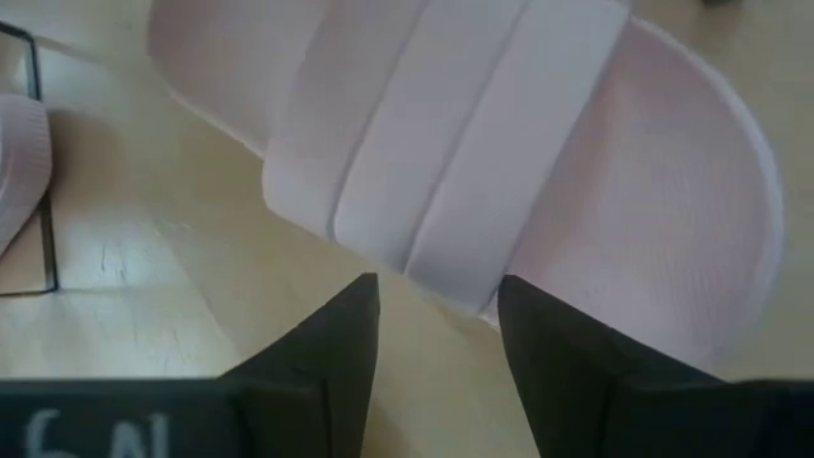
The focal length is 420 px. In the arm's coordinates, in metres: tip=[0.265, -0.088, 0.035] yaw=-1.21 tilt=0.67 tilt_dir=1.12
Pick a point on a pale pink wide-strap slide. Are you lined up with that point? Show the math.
Pale pink wide-strap slide: pixel (492, 139)
Where the gripper would land, going straight down: (459, 299)
Gap right in the image ≈ 0.012 m
Gap up in the image ≈ 0.045 m
Image right, in the arm's axes = (cos(yaw), sin(yaw)) = (cos(-1.21), sin(-1.21)) = (0.353, -0.936)
Image up, in the arm's axes = (-sin(yaw), cos(yaw)) = (0.936, 0.353)
Move = gap right × image right + gap up × image up = 0.012 × (0.353, -0.936) + 0.045 × (0.936, 0.353) = (0.046, 0.005) m
Target = tip + move = (0.265, -0.088) + (0.046, 0.005) = (0.311, -0.083) m
Length of the move = √(0.046² + 0.005²) = 0.046 m
Lined up (within 0.02 m)? 0.046 ≥ 0.02, so no
